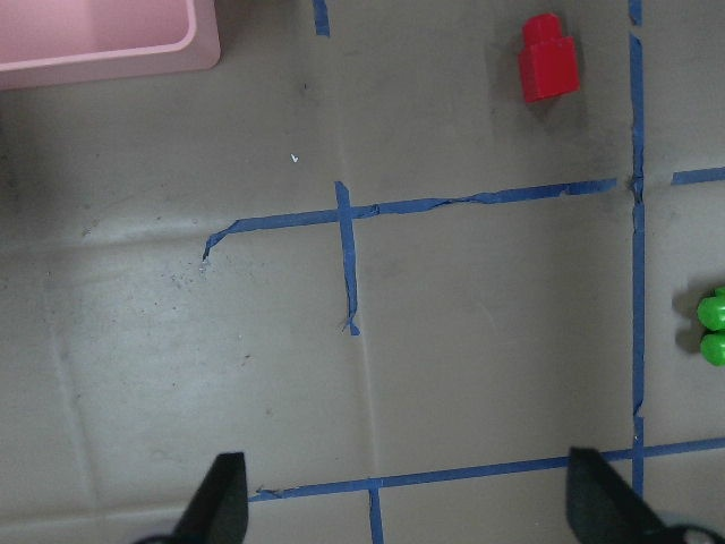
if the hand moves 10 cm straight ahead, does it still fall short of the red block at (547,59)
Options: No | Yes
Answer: Yes
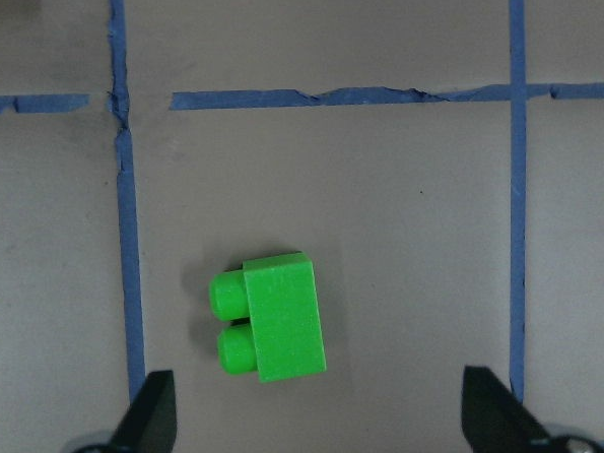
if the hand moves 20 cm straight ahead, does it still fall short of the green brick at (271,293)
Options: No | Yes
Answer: No
